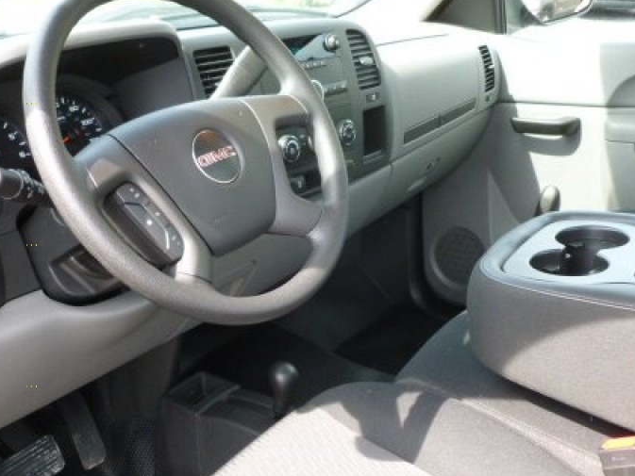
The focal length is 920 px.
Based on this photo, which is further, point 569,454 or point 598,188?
point 598,188

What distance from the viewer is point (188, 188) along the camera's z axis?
1.20 meters

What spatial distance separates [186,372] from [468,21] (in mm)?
1319

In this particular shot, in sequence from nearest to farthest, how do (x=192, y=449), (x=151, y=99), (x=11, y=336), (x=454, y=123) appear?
(x=11, y=336) → (x=151, y=99) → (x=192, y=449) → (x=454, y=123)

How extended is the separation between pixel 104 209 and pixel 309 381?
1.17 meters

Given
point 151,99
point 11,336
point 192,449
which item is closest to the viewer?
point 11,336

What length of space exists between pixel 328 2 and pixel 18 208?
4.57 feet

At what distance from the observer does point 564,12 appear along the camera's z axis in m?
2.58

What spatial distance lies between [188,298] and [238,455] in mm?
311

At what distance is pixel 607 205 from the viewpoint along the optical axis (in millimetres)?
2415

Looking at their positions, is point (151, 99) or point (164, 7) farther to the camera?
point (164, 7)

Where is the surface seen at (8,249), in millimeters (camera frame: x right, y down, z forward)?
(-441, 16, 1312)

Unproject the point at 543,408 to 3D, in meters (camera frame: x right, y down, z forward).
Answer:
(0.34, 0.26, 1.39)

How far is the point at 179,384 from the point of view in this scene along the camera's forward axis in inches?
76.3

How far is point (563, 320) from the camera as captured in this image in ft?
4.28

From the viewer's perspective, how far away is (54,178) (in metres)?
1.03

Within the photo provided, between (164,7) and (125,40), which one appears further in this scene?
(164,7)

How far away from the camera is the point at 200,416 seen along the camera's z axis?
1.84 metres

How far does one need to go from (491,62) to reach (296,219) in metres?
1.35

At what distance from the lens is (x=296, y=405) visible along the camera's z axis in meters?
1.92

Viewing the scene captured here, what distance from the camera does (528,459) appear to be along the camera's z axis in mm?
1228

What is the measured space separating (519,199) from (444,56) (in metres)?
0.49

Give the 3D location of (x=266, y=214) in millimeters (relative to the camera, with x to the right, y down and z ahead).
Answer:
(-73, -34, 1326)
